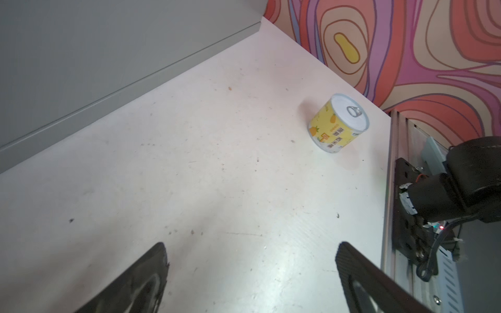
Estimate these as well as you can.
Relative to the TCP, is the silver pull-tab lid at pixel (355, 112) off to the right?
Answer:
Yep.
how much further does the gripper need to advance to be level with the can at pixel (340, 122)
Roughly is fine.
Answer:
19 centimetres in the pointing direction.
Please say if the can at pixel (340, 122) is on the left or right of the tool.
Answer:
That's right.
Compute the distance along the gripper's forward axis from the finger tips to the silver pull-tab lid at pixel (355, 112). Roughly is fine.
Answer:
It's 23 centimetres.
